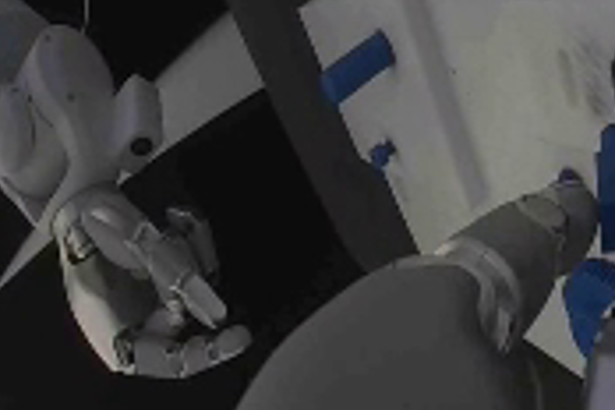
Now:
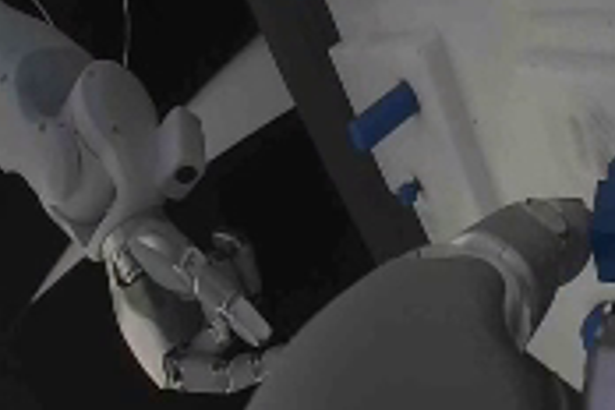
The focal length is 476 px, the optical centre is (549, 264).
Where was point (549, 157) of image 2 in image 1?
[534, 99]
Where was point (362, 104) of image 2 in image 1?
[331, 57]
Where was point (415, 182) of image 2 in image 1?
[387, 142]
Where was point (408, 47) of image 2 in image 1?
out of view
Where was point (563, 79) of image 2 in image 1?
[552, 8]
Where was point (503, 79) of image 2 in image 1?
[485, 20]
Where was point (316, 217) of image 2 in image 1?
[282, 200]
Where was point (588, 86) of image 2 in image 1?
[578, 14]
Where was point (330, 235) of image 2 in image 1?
[297, 218]
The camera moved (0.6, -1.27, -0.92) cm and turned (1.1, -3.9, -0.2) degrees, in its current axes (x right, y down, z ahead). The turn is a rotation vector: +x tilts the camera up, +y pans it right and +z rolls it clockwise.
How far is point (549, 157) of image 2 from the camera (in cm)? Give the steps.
Match in image 1: (534, 99)
Lens distortion: too large to triangulate
Depth ≈ 18.2 cm
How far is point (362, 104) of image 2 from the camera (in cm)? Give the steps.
Match in image 1: (331, 57)
Lens distortion: too large to triangulate
Depth ≈ 29.9 cm
